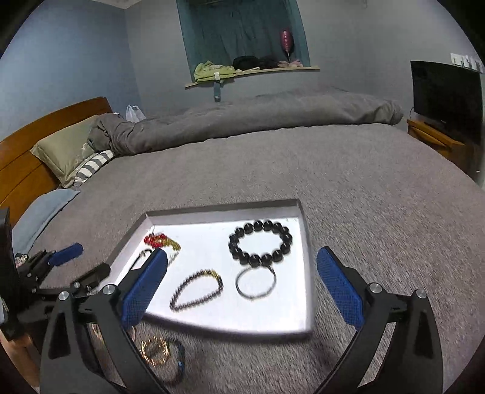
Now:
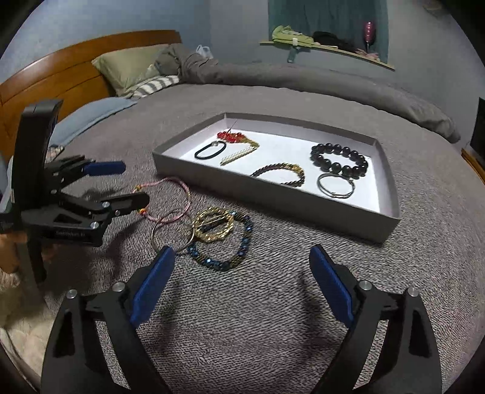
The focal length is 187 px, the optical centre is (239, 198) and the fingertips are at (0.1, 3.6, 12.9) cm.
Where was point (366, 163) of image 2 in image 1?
[289, 236]
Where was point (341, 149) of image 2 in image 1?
[262, 225]
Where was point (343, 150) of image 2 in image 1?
[265, 225]
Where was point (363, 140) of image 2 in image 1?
[286, 203]
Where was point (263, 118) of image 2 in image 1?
[180, 212]
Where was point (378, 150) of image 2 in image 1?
[301, 213]
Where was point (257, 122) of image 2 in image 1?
[177, 215]
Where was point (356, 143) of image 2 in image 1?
[278, 209]
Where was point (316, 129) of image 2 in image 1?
[232, 209]
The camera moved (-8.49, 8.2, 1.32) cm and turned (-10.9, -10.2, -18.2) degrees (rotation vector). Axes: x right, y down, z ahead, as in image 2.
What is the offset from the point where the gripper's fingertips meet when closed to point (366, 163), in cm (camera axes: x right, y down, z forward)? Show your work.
In image 1: (289, 236)
Lens distortion: too large to triangulate
Estimated depth ≈ 21.8 cm
Right of the camera ≈ 18.0 cm
Down from the camera ≈ -5.0 cm
From the fingertips = (right, down, depth) − fingertips = (18.0, -5.0, 21.8) − (0.1, 3.6, 12.9) = (17.9, -8.6, 8.9) cm
If I closed now, would that point be between the fingertips? no
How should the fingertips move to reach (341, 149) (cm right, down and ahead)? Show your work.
In image 1: (262, 225)
Lens distortion: too large to triangulate
Estimated depth ≈ 25.8 cm
Right of the camera ≈ 16.2 cm
Down from the camera ≈ -7.8 cm
From the fingertips = (right, down, depth) − fingertips = (16.2, -7.8, 25.8) − (0.1, 3.6, 12.9) = (16.1, -11.4, 12.9) cm
If I closed now, would that point be between the fingertips? no
